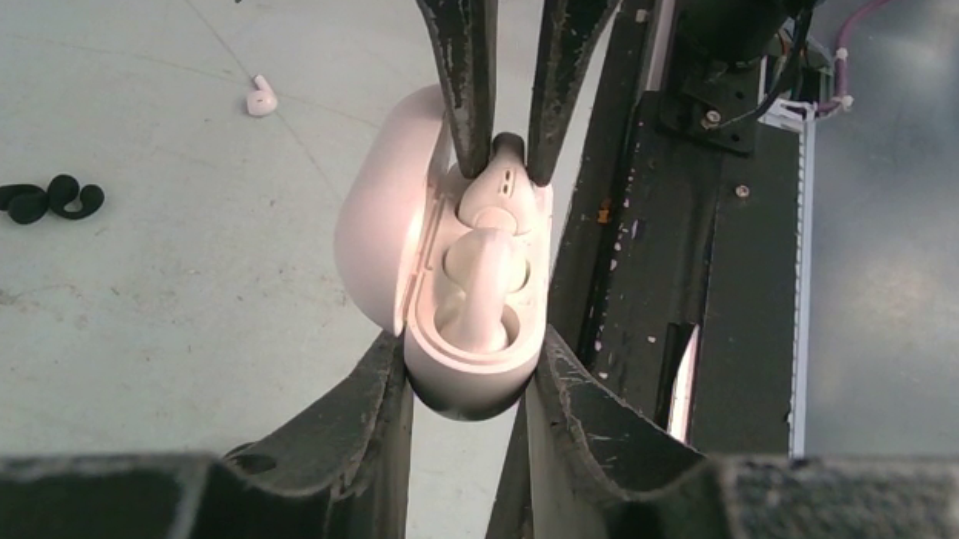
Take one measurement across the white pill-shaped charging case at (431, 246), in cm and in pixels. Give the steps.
Physical size ≈ 4.1 cm
Opposite edges: (345, 203), (545, 303)
Apparent size = √((545 - 345)² + (303 - 203)²) = 224 px
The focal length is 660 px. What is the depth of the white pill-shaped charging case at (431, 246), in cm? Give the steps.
Depth = focal length × physical size / apparent size = 660 × 4.1 / 224 = 12.1 cm
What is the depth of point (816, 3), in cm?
39.9
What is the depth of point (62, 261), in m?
0.343
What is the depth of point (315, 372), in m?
0.342
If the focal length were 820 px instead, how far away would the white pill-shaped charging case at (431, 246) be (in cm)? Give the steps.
Depth = focal length × physical size / apparent size = 820 × 4.1 / 224 = 15.0 cm
